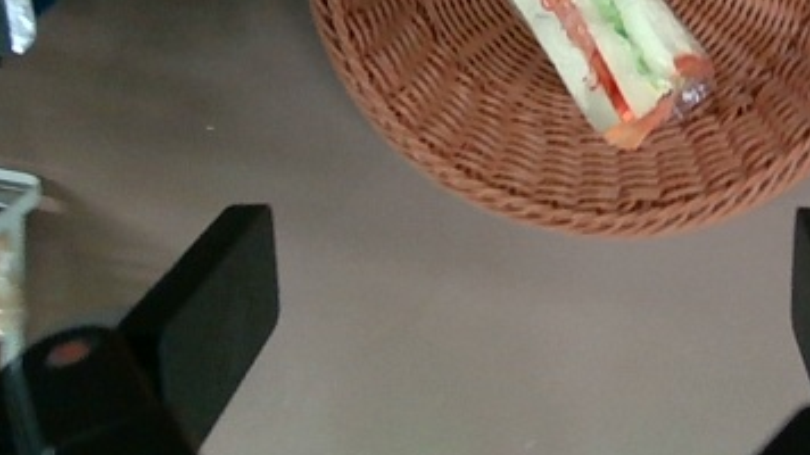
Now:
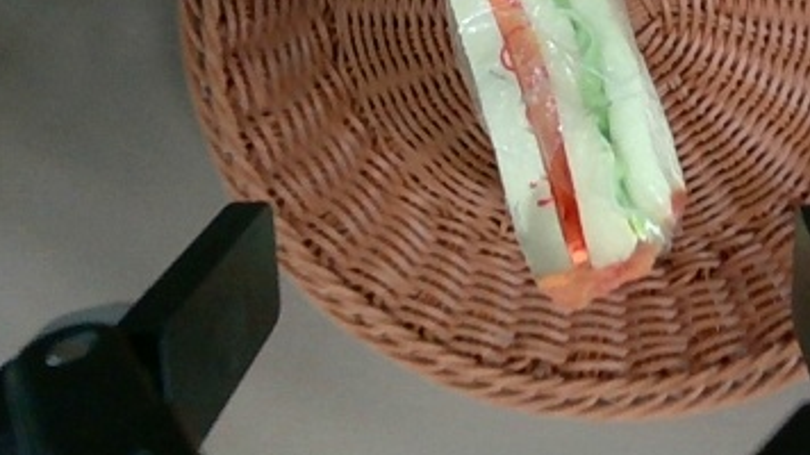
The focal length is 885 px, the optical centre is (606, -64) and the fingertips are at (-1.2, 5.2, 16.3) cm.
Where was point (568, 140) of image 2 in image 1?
[598, 43]
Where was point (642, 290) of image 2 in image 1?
[703, 133]
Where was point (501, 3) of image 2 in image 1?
out of view
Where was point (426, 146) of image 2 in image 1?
[519, 79]
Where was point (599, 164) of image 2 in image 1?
[622, 53]
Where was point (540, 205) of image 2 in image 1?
[592, 90]
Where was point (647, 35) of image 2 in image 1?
out of view
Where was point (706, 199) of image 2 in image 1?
[728, 56]
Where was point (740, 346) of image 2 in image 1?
[777, 150]
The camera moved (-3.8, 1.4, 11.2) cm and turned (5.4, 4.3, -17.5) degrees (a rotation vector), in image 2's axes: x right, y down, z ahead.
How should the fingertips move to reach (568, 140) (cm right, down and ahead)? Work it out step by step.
Same point in image 1: (598, 43)
Lens distortion: small
Corrected for the turn = (598, 43) rotated by (-5.4, -4.3, 17.5) degrees = (486, 111)
Disparity in x = 486 - 568 = -82 px
Pixels from centre = 486 - 606 = -120 px
Depth = (focal length * move right - pixels from centre * move ahead) / disparity = (885 * (-3.8) - (-120) * 11.2) / (-82) = (-3363 - (-1344)) / (-82) = -2019 / (-82) = 24.6 cm
Right of the camera = (x - centre x) * depth / focal length = (568 - 606) * 24.6 / 885 = -1.1 cm
Down from the camera = (y - centre y) * depth / focal length = (140 - (-64)) * 24.6 / 885 = 5.7 cm
Offset = (right, down, depth) - fingertips = (-1.1, 5.7, 24.6) - (-1.2, 5.2, 16.3) = (0.1, 0.5, 8.3) cm
Would the fingertips close on that exact spot? no
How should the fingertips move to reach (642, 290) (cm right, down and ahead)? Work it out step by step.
Same point in image 1: (703, 133)
Lens distortion: small
Corrected for the turn = (703, 133) rotated by (-5.4, -4.3, 17.5) degrees = (561, 231)
Disparity in x = 561 - 642 = -81 px
Pixels from centre = 561 - 606 = -45 px
Depth = (focal length * move right - pixels from centre * move ahead) / disparity = (885 * (-3.8) - (-45) * 11.2) / (-81) = (-3363 - (-504)) / (-81) = -2859 / (-81) = 35.3 cm
Right of the camera = (x - centre x) * depth / focal length = (642 - 606) * 35.3 / 885 = 1.4 cm
Down from the camera = (y - centre y) * depth / focal length = (290 - (-64)) * 35.3 / 885 = 14.1 cm
Offset = (right, down, depth) - fingertips = (1.4, 14.1, 35.3) - (-1.2, 5.2, 16.3) = (2.6, 8.9, 19.0) cm
Would the fingertips close on that exact spot? no
